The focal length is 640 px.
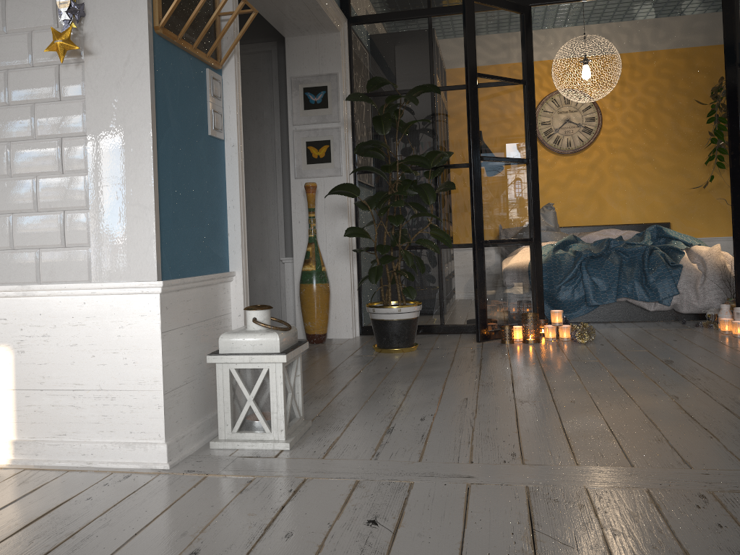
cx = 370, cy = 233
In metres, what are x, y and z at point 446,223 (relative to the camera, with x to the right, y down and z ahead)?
(0.56, -0.07, 4.65)

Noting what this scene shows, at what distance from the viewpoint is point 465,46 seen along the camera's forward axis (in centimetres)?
418

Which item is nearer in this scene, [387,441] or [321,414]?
[387,441]

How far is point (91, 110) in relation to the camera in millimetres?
2068

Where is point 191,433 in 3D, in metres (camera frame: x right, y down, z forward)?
(-0.61, 0.68, 2.19)

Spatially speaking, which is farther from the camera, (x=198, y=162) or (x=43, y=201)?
(x=198, y=162)

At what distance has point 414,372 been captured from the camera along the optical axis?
3348 mm

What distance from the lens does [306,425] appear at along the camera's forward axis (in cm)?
236

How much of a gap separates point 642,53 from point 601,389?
521 centimetres

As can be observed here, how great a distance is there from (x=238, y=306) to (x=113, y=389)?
0.63m

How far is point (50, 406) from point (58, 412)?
36 mm

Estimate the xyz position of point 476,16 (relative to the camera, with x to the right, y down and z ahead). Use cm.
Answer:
(71, -144, 424)

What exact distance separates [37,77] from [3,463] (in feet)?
4.21

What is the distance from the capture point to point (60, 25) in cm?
210

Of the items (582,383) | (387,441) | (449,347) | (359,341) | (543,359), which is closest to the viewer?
(387,441)

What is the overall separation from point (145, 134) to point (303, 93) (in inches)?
109

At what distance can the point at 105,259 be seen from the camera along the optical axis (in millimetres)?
2058

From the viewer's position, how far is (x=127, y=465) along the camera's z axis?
80.2 inches

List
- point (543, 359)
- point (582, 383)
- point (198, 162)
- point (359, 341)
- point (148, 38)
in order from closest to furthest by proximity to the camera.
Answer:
point (148, 38) → point (198, 162) → point (582, 383) → point (543, 359) → point (359, 341)

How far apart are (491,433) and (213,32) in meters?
1.85

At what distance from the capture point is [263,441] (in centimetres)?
218

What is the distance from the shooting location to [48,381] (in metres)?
2.12

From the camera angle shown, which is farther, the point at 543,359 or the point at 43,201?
the point at 543,359
